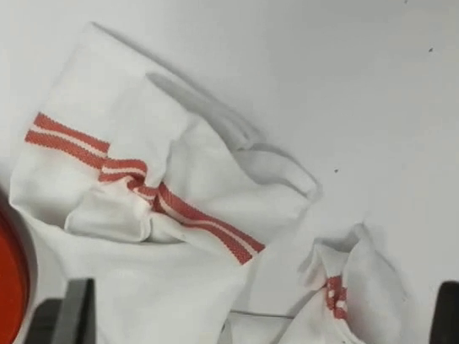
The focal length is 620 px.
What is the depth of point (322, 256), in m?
0.475
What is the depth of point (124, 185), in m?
0.446
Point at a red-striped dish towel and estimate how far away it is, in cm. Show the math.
Pixel: (150, 194)
Edge pixels: (19, 155), (242, 287)
Span in the image = √((242 − 19)² + (287 − 155)²) = 259 px
Actual span ≈ 19.3 cm
Distance from the camera = focal length × actual span / span in the image = 620 × 19.3 / 259 = 46.2 cm
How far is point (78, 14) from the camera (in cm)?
39.1
